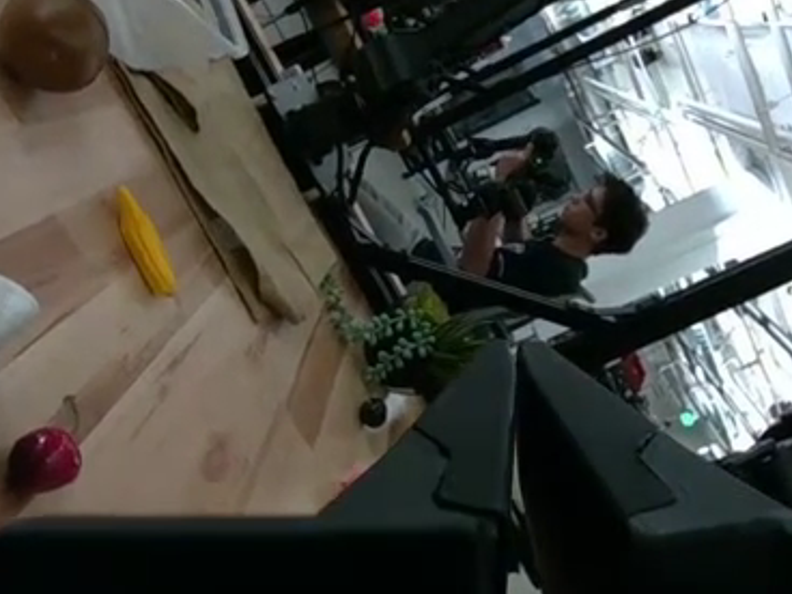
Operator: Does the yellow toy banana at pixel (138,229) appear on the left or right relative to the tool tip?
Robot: Left.
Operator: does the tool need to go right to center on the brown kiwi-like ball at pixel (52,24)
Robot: No.
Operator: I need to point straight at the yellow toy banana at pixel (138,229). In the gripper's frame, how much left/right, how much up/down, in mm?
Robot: Left by 191 millimeters, down by 63 millimeters.
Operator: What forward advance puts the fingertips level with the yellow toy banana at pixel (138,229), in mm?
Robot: 273 millimeters.
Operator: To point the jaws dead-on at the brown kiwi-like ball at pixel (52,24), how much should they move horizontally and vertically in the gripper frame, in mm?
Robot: Left by 216 millimeters, up by 46 millimeters.
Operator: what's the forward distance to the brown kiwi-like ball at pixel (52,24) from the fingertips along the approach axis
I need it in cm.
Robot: 27.0 centimeters.
